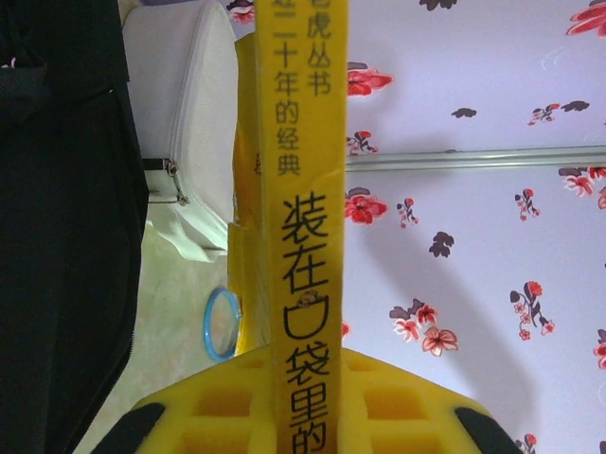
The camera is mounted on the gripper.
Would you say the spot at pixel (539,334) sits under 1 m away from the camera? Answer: Yes
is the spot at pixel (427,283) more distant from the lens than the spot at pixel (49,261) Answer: Yes
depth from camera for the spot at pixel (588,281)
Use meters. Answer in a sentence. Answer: Relative to the camera, the spot at pixel (588,281) sits at a depth of 0.725 m.
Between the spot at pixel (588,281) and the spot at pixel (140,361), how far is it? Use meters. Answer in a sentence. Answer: A straight line from the spot at pixel (140,361) to the spot at pixel (588,281) would be 0.807 m long.
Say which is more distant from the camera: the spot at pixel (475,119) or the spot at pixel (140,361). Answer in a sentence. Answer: Seen from the camera, of the spot at pixel (475,119) and the spot at pixel (140,361) the further one is the spot at pixel (475,119).
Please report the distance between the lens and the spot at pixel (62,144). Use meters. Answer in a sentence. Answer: From the lens, the spot at pixel (62,144) is about 0.236 m away.
